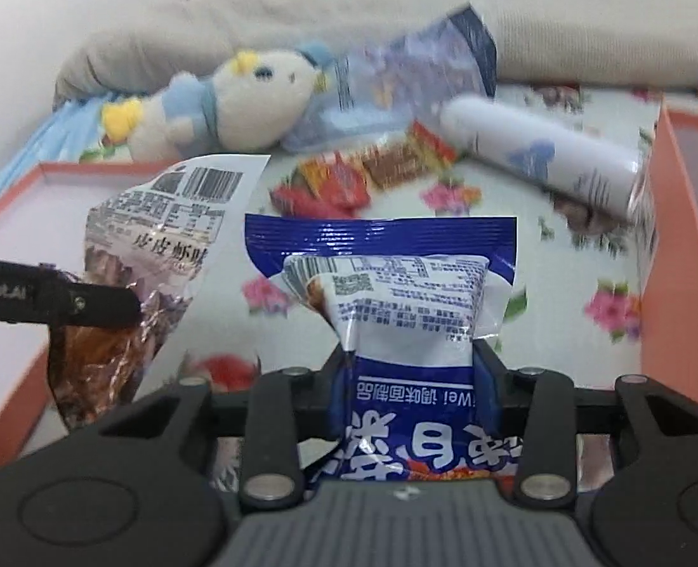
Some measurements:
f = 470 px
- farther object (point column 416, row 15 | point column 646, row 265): point column 416, row 15
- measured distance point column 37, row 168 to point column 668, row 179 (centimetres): 73
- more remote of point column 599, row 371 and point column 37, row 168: point column 37, row 168
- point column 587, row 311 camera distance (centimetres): 30
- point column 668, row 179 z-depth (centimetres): 24
